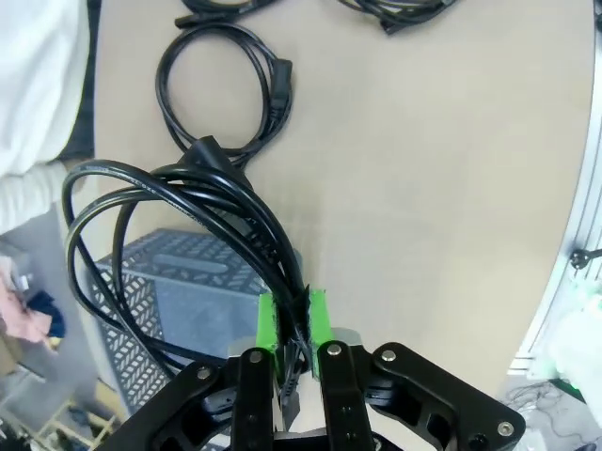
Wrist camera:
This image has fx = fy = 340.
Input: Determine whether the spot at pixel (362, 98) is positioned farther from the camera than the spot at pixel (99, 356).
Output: No
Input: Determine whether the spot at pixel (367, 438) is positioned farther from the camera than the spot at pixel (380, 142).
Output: No
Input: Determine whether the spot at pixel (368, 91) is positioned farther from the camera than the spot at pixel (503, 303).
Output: No
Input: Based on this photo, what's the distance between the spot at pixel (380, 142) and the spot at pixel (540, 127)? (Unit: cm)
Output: ~18.0 centimetres
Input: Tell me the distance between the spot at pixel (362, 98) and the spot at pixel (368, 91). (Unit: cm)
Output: ~0.9 centimetres
